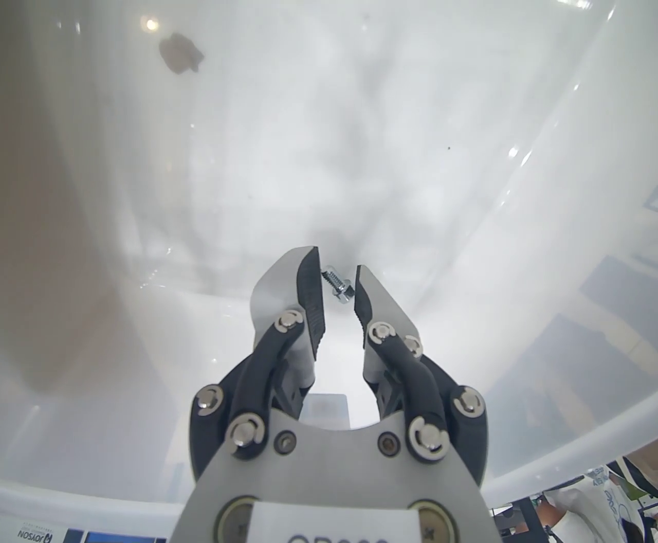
> What's the depth to the surface at column 293, row 203?
approximately 12.3 cm
> Find the distance between the surface at column 493, row 25 and the camera.
approximately 7.9 cm
> Which is nearer in depth, the surface at column 459, row 503 or the surface at column 285, row 388?
the surface at column 459, row 503
> What's the range from the camera to the surface at column 196, row 440?
approximately 6.4 cm
> Who's farther from the camera here, the surface at column 223, row 437 or the surface at column 302, row 169?
the surface at column 302, row 169
